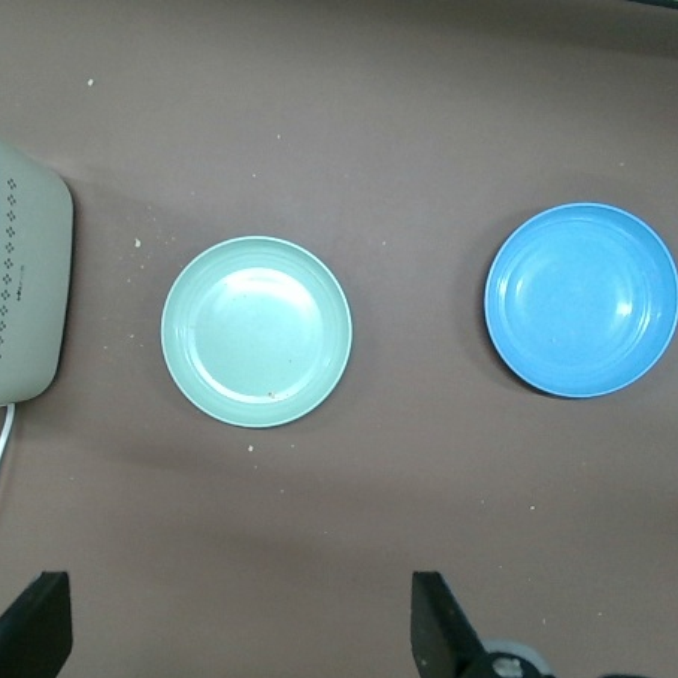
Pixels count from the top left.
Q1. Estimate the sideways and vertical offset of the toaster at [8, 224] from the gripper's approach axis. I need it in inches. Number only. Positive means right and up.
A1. (-8.5, 5.9)

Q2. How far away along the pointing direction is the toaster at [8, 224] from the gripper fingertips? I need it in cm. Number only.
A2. 33.0

